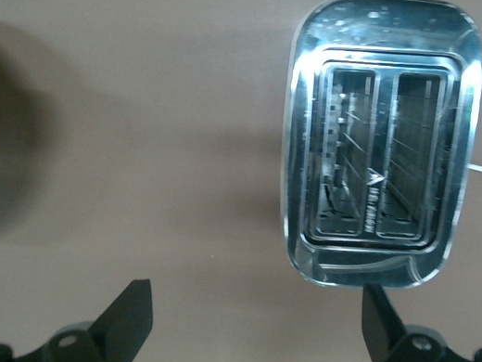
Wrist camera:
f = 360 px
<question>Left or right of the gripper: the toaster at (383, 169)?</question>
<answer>Right</answer>
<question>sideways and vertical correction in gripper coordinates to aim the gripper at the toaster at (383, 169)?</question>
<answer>Right by 96 millimetres, up by 36 millimetres</answer>
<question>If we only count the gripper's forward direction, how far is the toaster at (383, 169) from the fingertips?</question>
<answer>Approximately 142 millimetres</answer>
